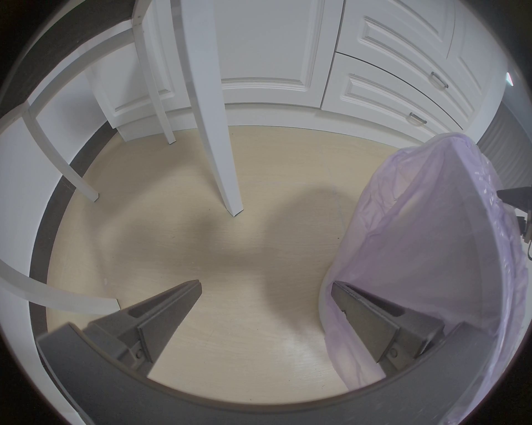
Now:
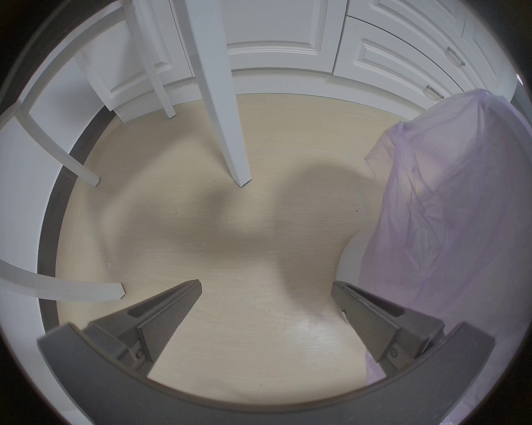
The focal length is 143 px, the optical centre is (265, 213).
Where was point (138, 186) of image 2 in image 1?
[137, 208]
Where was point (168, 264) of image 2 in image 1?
[164, 284]
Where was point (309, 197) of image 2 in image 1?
[295, 226]
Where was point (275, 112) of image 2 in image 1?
[267, 145]
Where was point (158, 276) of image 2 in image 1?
[154, 294]
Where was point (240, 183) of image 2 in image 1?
[233, 213]
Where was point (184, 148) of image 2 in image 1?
[182, 176]
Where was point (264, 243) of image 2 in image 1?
[253, 268]
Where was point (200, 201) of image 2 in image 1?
[196, 227]
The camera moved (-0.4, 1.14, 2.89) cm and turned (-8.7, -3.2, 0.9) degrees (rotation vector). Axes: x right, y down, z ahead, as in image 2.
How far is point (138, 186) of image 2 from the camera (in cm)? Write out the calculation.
Match in image 1: (137, 208)
Lens distortion: too large to triangulate
Depth ≈ 26.4 cm
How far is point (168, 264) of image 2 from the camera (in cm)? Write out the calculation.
Match in image 1: (164, 284)
Lens distortion: too large to triangulate
Depth ≈ 20.6 cm
